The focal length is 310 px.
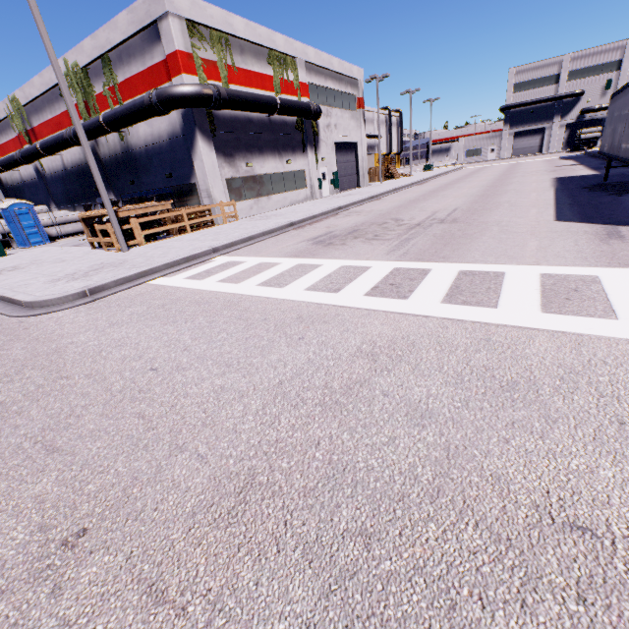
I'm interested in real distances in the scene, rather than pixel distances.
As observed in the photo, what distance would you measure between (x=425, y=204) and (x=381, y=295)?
12.9 metres

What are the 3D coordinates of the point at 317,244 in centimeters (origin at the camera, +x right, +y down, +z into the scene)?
(12, -245, 1098)

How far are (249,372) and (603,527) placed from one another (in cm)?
347

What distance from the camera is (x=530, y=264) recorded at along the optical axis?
6.44 meters

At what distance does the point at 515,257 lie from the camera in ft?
22.8

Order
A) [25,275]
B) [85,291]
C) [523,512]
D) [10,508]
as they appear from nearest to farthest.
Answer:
[523,512]
[10,508]
[85,291]
[25,275]

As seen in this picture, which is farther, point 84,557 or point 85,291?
point 85,291

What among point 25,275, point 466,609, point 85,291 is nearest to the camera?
point 466,609

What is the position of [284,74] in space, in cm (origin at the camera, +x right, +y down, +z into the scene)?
(-217, -1737, 2273)

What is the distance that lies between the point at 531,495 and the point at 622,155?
1570cm

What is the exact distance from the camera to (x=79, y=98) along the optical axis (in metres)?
21.1

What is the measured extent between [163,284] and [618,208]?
46.6ft

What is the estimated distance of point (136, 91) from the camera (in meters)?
18.6

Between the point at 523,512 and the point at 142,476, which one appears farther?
the point at 142,476

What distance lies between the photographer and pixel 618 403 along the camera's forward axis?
2.88 metres

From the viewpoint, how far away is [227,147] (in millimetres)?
19281

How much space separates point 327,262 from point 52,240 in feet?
83.8

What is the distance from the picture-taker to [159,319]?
6270 mm

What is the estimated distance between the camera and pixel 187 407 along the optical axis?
3623 millimetres

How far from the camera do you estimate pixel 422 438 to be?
110 inches

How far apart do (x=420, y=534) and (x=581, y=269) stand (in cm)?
615

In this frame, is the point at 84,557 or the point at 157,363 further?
the point at 157,363

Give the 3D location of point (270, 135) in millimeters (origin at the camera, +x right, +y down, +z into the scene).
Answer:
(-3098, -12707, 22281)
